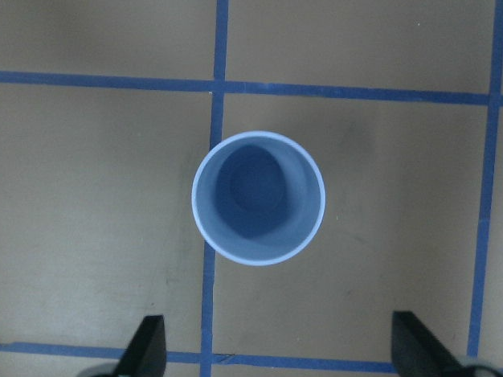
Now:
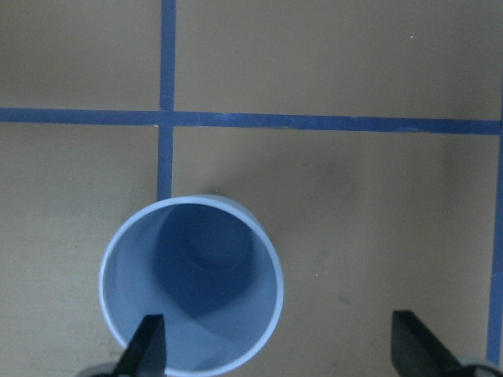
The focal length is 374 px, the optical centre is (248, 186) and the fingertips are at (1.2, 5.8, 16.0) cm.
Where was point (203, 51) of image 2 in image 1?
[250, 33]
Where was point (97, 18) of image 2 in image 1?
[165, 6]
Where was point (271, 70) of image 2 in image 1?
[304, 49]
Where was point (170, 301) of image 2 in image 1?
[228, 226]
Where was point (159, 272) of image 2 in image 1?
[217, 206]
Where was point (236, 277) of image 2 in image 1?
[273, 216]
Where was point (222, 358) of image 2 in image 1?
[266, 256]
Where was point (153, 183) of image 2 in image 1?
[206, 140]
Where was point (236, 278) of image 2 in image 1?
[273, 216]
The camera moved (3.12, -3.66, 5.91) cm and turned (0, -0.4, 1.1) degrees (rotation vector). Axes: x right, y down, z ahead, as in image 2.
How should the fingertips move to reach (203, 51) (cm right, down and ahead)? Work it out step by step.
Match in image 1: (250, 33)
Lens distortion: small
Corrected for the turn = (250, 33) rotated by (0, 0.4, -1.1) degrees = (250, 33)
Parallax in x = 250 − 203 = 47 px
Pixels from centre = 250 − 248 = 2 px
Depth = (focal length × move right − pixels from centre × move ahead) / parallax = (374 × 3.12 − 2 × 5.91) / 47 = (1166.88 − 11.82) / 47 = 1155.06 / 47 = 24.6 cm
Right of the camera = (x − centre x) × depth / focal length = (203 − 248) × 24.6 / 374 = -3.0 cm
Down from the camera = (y − centre y) × depth / focal length = (51 − 186) × 24.6 / 374 = -8.9 cm
Offset = (right, down, depth) − fingertips = (-3.0, -8.9, 24.6) − (1.2, 5.8, 16.0) = (-4.2, -14.7, 8.6) cm
Would the fingertips close on that exact spot? no
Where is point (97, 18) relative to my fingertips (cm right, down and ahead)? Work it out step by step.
Match in image 1: (165, 6)
Lens distortion: small
Corrected for the turn = (165, 6) rotated by (0, 0.4, -1.1) degrees = (164, 8)
Parallax in x = 164 − 97 = 67 px
Pixels from centre = 164 − 248 = -84 px
Depth = (focal length × move right − pixels from centre × move ahead) / parallax = (374 × 3.12 − (-84) × 5.91) / 67 = (1166.88 − (-496.44)) / 67 = 1663.32 / 67 = 24.8 cm
Right of the camera = (x − centre x) × depth / focal length = (97 − 248) × 24.8 / 374 = -10.0 cm
Down from the camera = (y − centre y) × depth / focal length = (18 − 186) × 24.8 / 374 = -11.1 cm
Offset = (right, down, depth) − fingertips = (-10.0, -11.1, 24.8) − (1.2, 5.8, 16.0) = (-11.2, -16.9, 8.8) cm
Would the fingertips close on that exact spot? no
